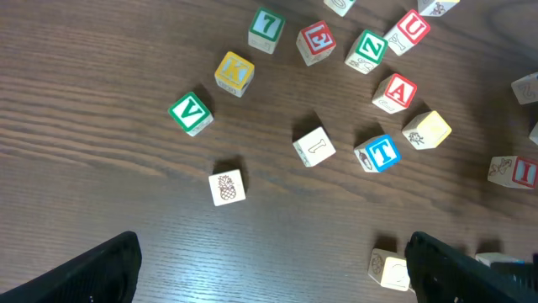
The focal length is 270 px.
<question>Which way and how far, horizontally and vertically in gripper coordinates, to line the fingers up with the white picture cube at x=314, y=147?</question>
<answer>1.7 inches to the right, 1.8 inches down.</answer>
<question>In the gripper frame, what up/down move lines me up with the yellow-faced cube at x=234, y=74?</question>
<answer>0.9 inches up.</answer>
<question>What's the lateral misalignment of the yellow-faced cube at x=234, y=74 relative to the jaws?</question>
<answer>1.4 inches to the left.</answer>
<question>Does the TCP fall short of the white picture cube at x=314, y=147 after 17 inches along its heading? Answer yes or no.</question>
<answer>No.</answer>
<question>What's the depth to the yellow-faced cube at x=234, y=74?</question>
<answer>About 10.7 inches.</answer>
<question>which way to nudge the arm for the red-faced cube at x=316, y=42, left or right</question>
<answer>Right.</answer>
